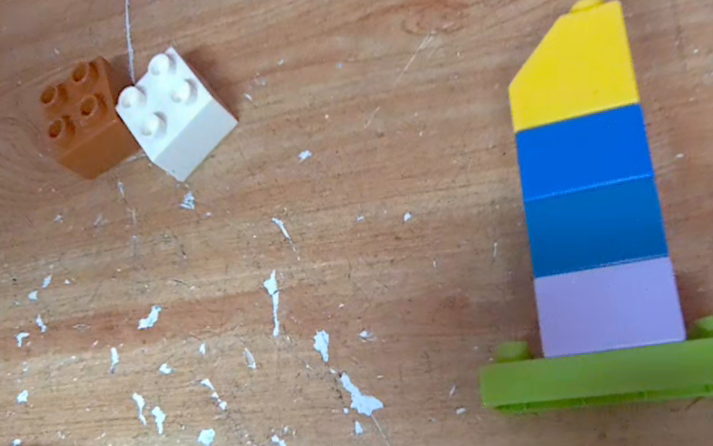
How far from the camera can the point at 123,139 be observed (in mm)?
252

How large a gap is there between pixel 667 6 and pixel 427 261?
0.106 metres

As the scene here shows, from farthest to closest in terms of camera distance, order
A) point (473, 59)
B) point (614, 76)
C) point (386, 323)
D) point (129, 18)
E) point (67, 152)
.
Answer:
1. point (129, 18)
2. point (67, 152)
3. point (473, 59)
4. point (386, 323)
5. point (614, 76)

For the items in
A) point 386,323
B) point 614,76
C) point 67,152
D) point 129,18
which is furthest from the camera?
point 129,18

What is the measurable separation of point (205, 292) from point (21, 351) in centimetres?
8.9

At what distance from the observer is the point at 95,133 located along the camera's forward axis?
0.245m

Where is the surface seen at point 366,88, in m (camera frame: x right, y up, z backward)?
(0.004, 0.044, -0.231)

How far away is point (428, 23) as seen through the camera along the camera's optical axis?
23.0 centimetres

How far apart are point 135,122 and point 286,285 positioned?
8.2 cm

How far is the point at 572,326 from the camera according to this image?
0.486ft

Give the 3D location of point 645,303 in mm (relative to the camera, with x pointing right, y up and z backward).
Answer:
(69, -18, -144)

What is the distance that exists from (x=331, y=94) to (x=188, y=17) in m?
0.082

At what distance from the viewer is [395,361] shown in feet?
0.634

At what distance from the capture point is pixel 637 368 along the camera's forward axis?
0.140m

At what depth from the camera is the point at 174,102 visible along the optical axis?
23.3 centimetres

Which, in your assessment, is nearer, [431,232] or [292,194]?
[431,232]

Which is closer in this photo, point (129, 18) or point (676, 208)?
point (676, 208)

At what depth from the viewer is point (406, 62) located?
8.99 inches

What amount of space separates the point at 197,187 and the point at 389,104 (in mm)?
81

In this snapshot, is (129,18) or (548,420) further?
(129,18)

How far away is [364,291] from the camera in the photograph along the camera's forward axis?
0.205m

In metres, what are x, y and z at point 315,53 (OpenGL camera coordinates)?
(-0.016, 0.059, -0.244)
